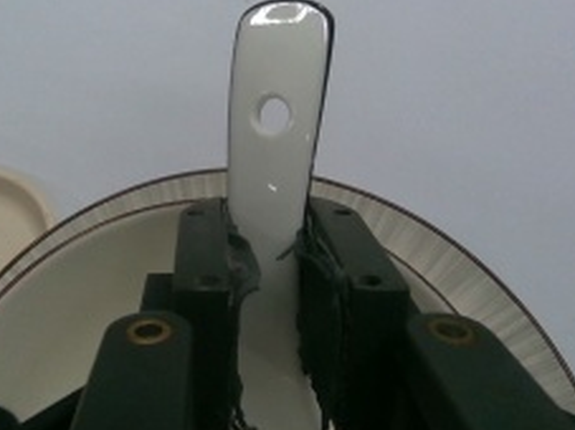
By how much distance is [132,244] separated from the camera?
0.350ft

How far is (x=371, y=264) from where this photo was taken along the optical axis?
0.275 ft

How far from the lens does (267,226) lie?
102mm

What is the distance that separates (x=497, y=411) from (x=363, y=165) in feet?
0.57

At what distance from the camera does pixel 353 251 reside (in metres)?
0.09

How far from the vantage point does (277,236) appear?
10.2cm

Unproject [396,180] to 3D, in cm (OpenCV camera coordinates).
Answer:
(4.3, -1.4, 22.7)

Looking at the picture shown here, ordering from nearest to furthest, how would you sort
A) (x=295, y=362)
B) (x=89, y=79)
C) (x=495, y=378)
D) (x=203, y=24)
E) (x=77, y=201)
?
(x=495, y=378)
(x=295, y=362)
(x=77, y=201)
(x=89, y=79)
(x=203, y=24)

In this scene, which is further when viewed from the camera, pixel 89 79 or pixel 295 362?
pixel 89 79

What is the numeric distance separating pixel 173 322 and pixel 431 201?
0.17 m

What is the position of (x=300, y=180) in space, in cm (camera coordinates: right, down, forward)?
(0.2, -0.6, 9.9)

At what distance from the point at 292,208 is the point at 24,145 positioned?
160 mm

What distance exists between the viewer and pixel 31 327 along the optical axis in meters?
0.10

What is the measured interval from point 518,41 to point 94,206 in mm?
216

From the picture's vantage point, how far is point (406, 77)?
0.26 m

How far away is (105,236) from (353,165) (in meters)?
0.14

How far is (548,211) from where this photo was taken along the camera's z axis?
229 mm

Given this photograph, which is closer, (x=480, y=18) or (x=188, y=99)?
(x=188, y=99)

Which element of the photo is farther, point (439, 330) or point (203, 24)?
point (203, 24)

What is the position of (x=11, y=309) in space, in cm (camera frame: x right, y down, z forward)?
(-5.1, 1.8, 9.7)

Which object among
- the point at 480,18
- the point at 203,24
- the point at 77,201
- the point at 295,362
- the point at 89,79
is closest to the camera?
the point at 295,362

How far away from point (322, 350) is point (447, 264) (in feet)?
0.33

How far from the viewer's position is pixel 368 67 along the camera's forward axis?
10.15 inches
